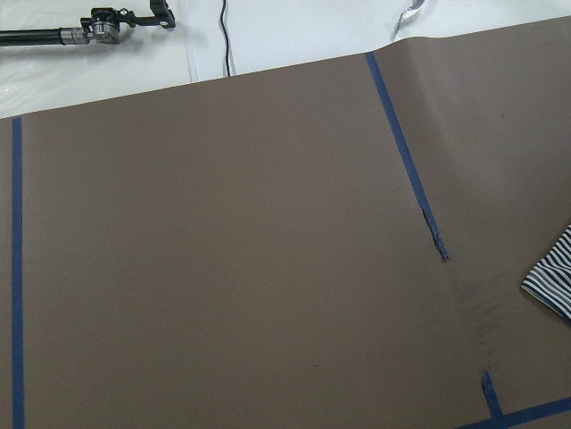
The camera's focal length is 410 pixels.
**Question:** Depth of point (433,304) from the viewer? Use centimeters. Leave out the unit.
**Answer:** 38.8

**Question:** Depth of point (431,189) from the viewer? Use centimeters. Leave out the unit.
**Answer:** 42.7

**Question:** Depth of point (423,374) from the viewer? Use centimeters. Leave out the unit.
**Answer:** 36.8

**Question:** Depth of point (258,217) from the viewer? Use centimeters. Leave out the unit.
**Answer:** 41.7

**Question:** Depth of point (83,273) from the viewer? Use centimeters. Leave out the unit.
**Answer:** 39.7

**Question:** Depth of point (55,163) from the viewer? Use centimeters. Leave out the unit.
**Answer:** 43.5

